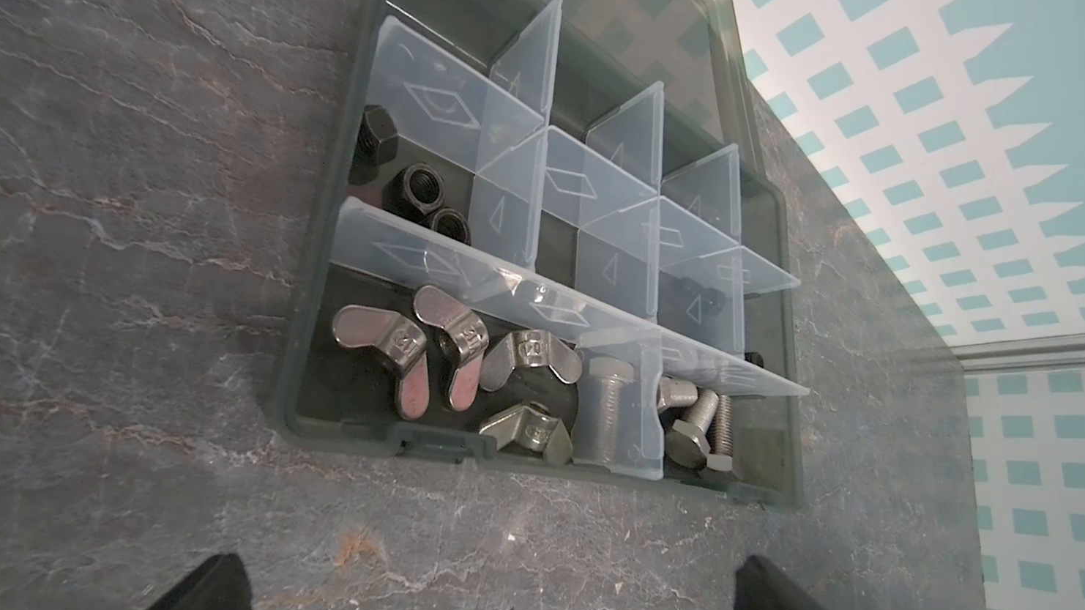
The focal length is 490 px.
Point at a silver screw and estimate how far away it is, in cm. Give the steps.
Pixel: (687, 447)
Opposite edges: (683, 466), (698, 395)
Apparent span = √((698 - 683)² + (466 - 395)²) = 73 px
Real span ≈ 4.1 cm
Depth = focal length × real span / apparent span = 490 × 4.1 / 73 = 27.5 cm
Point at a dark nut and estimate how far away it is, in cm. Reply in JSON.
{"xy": [414, 194], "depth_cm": 21.9}
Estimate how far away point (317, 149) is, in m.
0.206
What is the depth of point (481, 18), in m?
0.238
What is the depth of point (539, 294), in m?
0.199
